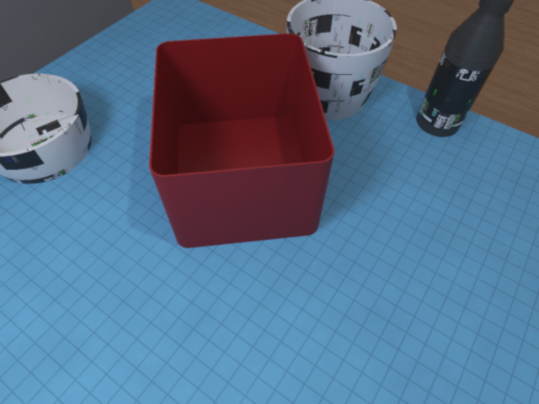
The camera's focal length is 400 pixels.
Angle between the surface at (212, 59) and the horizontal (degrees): 90°
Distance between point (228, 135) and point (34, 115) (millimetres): 261mm
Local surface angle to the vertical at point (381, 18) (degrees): 1°
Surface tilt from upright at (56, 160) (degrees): 9°
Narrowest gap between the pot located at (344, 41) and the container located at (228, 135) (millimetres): 8mm
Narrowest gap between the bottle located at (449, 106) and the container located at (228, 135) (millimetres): 164mm
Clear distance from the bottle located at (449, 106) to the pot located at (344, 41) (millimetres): 58mm
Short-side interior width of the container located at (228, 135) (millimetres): 155mm
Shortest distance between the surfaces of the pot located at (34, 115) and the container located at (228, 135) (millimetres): 100mm
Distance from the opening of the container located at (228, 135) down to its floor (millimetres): 122mm
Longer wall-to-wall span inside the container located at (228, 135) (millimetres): 185mm
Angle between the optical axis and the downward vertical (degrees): 35°
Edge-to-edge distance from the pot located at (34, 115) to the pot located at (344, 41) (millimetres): 256mm
